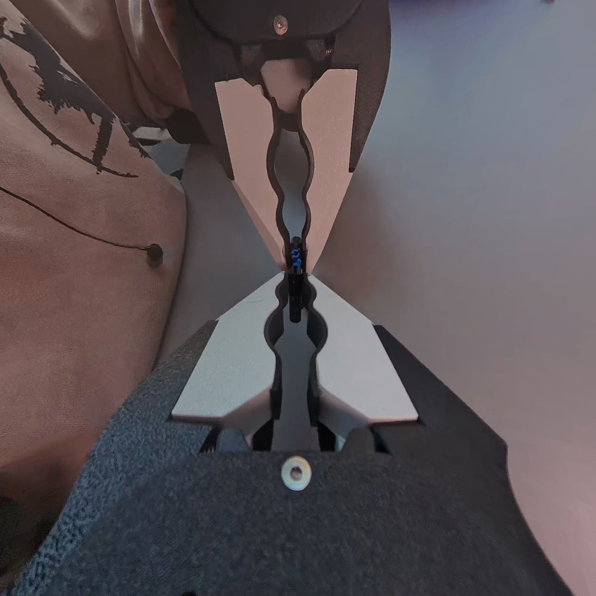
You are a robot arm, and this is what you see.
- In terms of distance to the camera, which is greater: pixel (x=337, y=568) or pixel (x=94, y=223)?
- pixel (x=94, y=223)
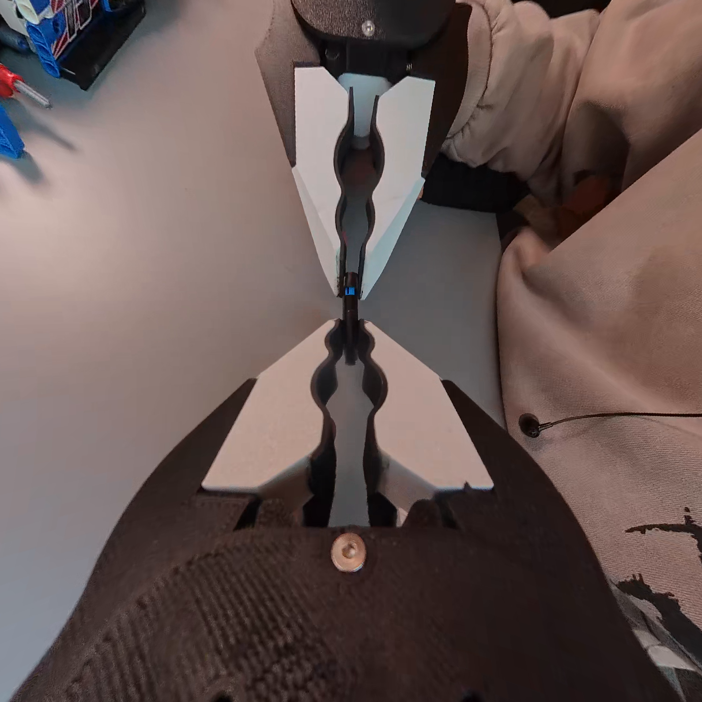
- In terms of distance to the camera, which is greater: pixel (x=234, y=135) or pixel (x=471, y=157)?
- pixel (x=471, y=157)
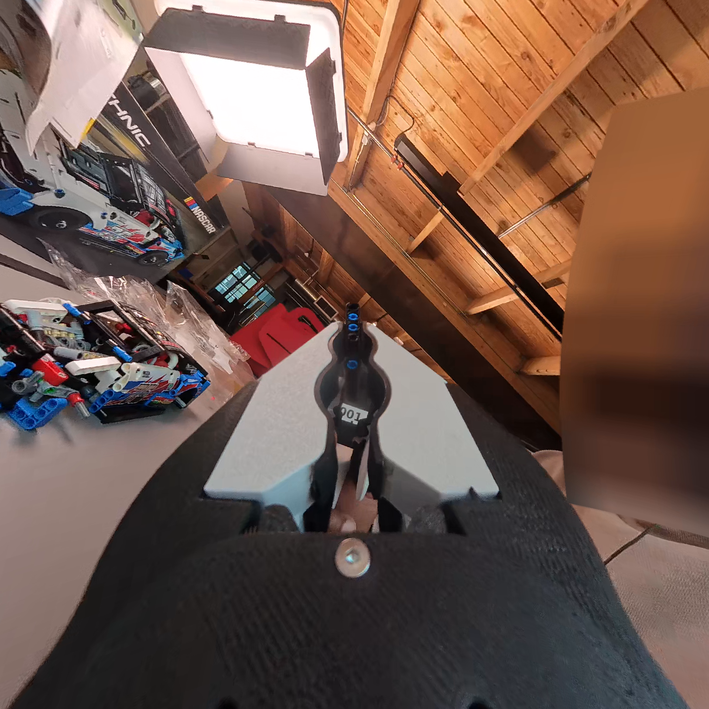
- In terms of distance to the camera, which is greater: pixel (x=229, y=345) or pixel (x=526, y=38)?
- pixel (x=526, y=38)
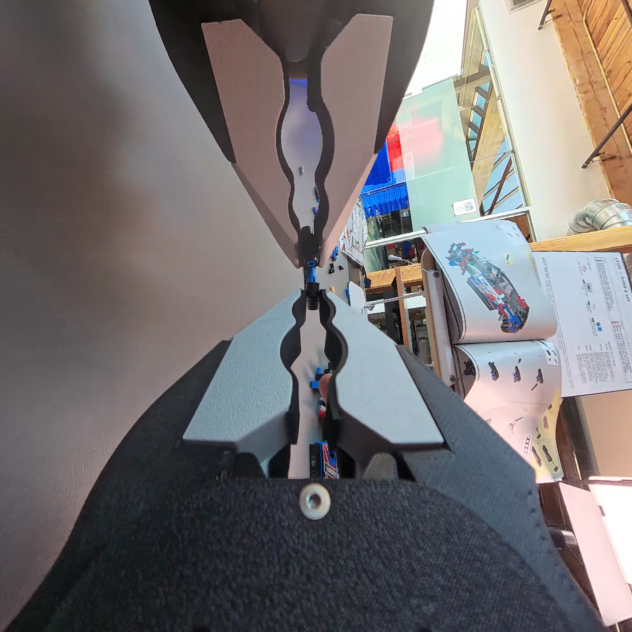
- In terms of distance to the camera, which is greater: pixel (x=198, y=252) or pixel (x=251, y=425)?
- pixel (x=198, y=252)
